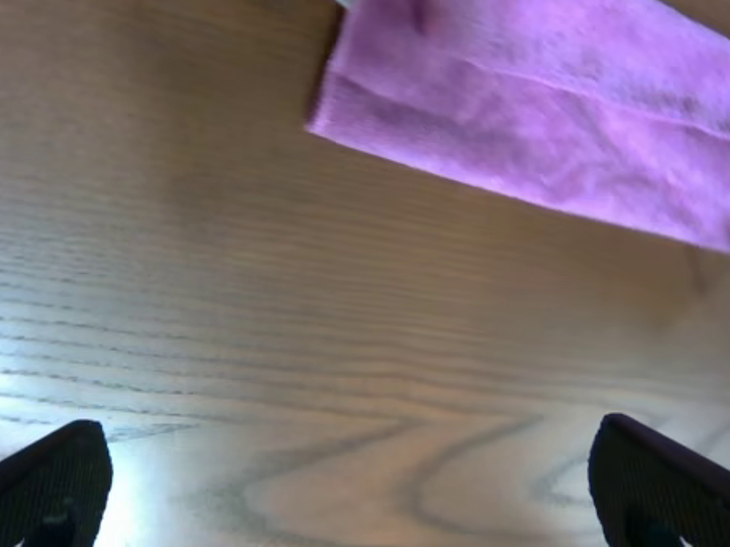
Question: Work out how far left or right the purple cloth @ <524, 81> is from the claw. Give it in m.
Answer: 0.089 right

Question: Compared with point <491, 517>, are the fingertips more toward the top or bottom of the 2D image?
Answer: top

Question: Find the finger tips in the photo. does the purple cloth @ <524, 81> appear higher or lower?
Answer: higher

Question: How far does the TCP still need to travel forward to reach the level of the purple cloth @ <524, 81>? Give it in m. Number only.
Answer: 0.192

